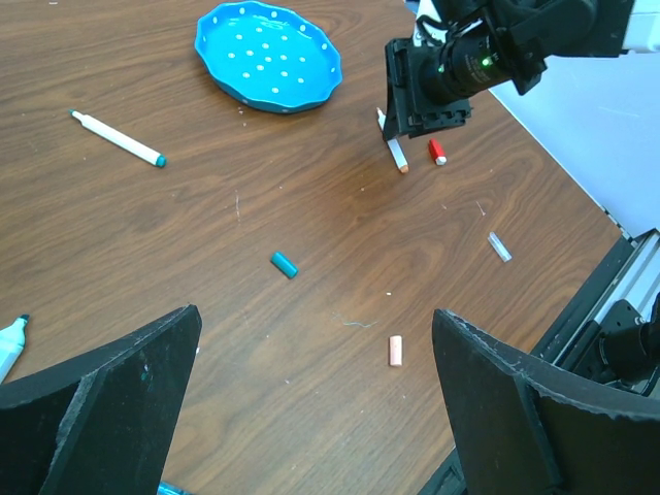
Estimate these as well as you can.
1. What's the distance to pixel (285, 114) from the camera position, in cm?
52.1 cm
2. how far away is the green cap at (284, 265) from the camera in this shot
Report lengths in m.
0.419 m
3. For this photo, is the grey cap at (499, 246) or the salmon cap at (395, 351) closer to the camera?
the salmon cap
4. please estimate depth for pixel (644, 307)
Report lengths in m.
0.587 m
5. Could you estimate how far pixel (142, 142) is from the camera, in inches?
17.2 in
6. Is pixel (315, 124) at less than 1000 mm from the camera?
yep
